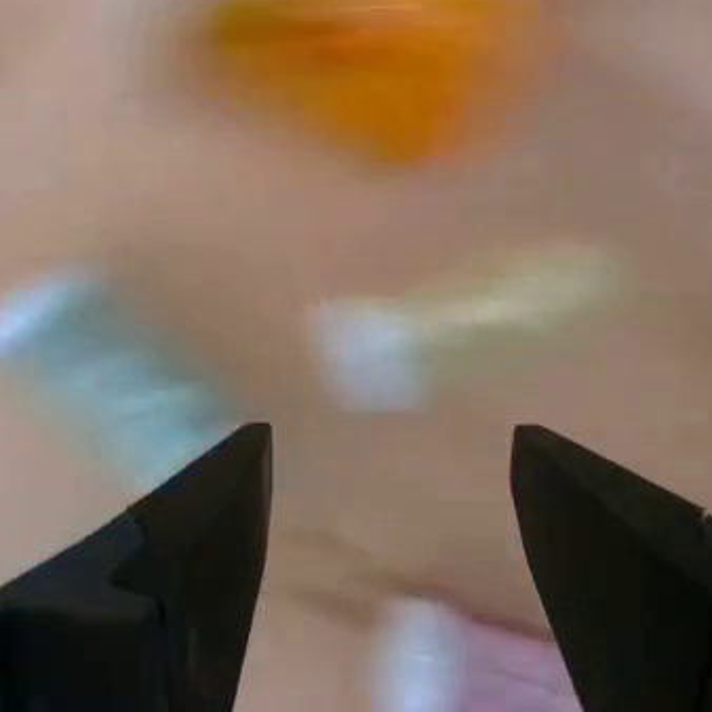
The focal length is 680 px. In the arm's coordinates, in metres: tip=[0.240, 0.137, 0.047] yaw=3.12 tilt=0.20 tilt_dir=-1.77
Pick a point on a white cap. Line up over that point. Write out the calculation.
White cap: at (363, 331)
Spot straight below the gripper: (369, 367)
Offset right in the picture ≈ -0.001 m
Offset up in the picture ≈ 0.009 m
Picture right, in the arm's axes = (cos(yaw), sin(yaw)) = (cos(3.12), sin(3.12)) = (-1.000, 0.022)
Picture up, in the arm's axes = (-sin(yaw), cos(yaw)) = (-0.022, -1.000)
Move = offset right × picture right + offset up × picture up = -0.001 × (-1.000, 0.022) + 0.009 × (-0.022, -1.000) = (0.001, -0.009) m
Target = tip + move = (0.240, 0.137) + (0.001, -0.009) = (0.241, 0.128) m
Length of the move = √(0.001² + (-0.009)²) = 0.009 m
Lined up to begin with (within 0.02 m)? 0.009 < 0.02, so yes
